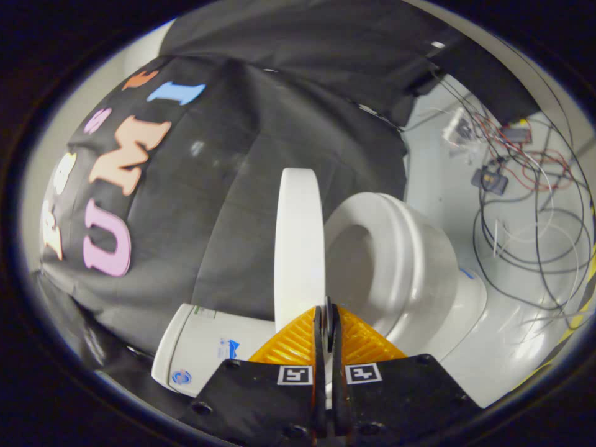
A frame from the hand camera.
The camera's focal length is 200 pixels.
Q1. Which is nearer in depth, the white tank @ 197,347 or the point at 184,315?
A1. The white tank @ 197,347 is in front.

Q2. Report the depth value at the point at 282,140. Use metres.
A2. Roughly 0.74 metres from the viewpoint.

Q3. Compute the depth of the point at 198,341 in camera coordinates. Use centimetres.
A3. It's about 32 centimetres away.

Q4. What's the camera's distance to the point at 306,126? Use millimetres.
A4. Approximately 756 millimetres.

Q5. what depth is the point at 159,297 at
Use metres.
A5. Approximately 0.58 metres.

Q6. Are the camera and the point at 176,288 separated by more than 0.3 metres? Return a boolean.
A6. True

